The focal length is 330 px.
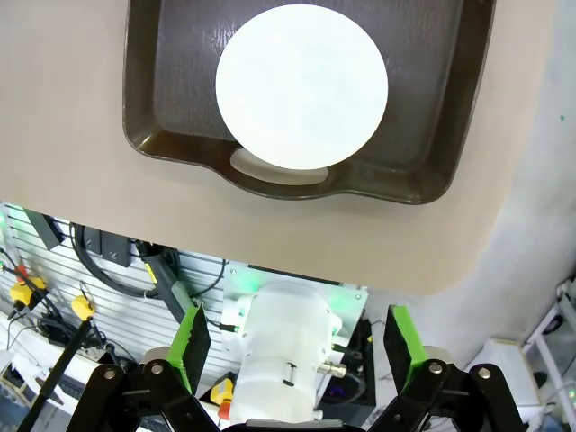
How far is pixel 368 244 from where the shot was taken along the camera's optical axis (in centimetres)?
31.6

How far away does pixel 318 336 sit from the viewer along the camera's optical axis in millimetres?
478

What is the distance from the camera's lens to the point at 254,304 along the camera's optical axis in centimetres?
51.9

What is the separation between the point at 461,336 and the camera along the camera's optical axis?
5.071ft

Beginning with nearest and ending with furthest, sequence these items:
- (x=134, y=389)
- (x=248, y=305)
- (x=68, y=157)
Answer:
1. (x=134, y=389)
2. (x=68, y=157)
3. (x=248, y=305)

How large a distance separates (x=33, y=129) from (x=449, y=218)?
1.574 feet

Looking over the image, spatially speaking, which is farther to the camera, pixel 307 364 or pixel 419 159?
pixel 307 364

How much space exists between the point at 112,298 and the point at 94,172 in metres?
0.427

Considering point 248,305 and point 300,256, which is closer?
point 300,256

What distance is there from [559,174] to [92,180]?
158.8 centimetres

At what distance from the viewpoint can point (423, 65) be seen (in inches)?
8.87

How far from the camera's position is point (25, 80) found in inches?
10.52

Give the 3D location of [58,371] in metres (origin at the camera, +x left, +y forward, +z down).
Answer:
(0.424, 0.449, 0.272)

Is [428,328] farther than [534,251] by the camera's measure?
Yes

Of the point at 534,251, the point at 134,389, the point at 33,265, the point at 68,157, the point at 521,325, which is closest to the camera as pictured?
the point at 134,389

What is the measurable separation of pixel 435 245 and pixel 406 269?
4.0cm

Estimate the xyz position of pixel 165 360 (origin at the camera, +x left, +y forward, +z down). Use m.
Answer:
(0.042, 0.098, 0.046)

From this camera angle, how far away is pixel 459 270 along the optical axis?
0.317m

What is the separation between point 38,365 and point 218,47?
3.840ft

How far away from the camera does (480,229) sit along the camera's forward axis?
11.44 inches

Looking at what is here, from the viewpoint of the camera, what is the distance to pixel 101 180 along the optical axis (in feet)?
1.050

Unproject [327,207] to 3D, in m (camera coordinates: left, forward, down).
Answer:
(-0.036, 0.303, -0.015)

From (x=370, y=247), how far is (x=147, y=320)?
551mm
